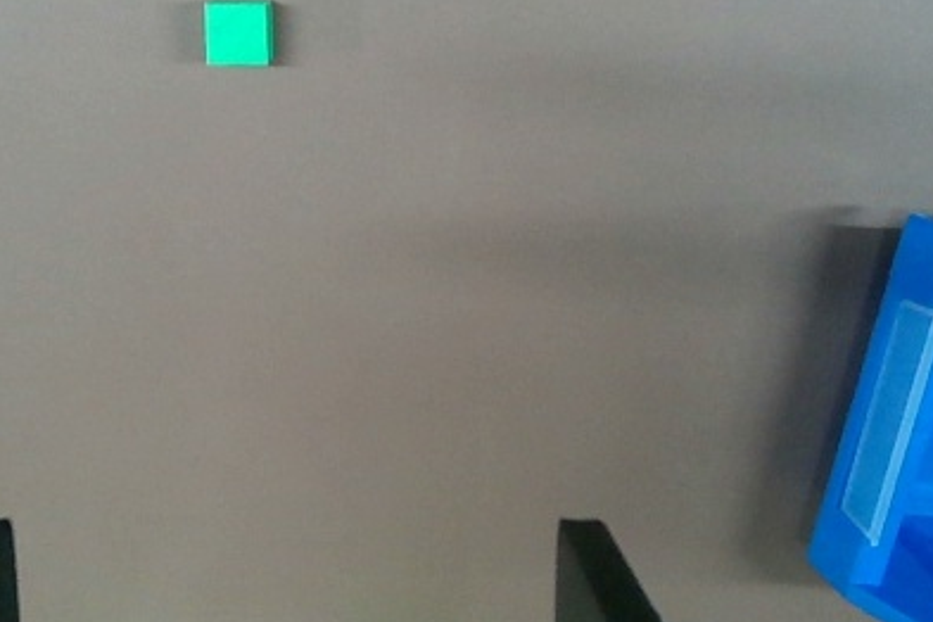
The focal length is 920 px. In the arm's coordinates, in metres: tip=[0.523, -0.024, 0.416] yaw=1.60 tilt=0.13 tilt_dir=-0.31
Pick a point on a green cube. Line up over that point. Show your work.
Green cube: at (236, 27)
Going straight down, the gripper lands at: (358, 191)
Error right in the image ≈ -0.065 m
Error up in the image ≈ 0.101 m
Image right, in the arm's axes = (cos(yaw), sin(yaw)) = (cos(1.60), sin(1.60)) = (-0.029, 1.000)
Image up, in the arm's axes = (-sin(yaw), cos(yaw)) = (-1.000, -0.029)
Move = error right × image right + error up × image up = -0.065 × (-0.029, 1.000) + 0.101 × (-1.000, -0.029) = (-0.099, -0.068) m
New position = tip + move = (0.523, -0.024) + (-0.099, -0.068) = (0.424, -0.092) m
Length of the move = √((-0.099)² + (-0.068)²) = 0.120 m
Lined up to begin with (within 0.02 m)? 0.120 ≥ 0.02, so no
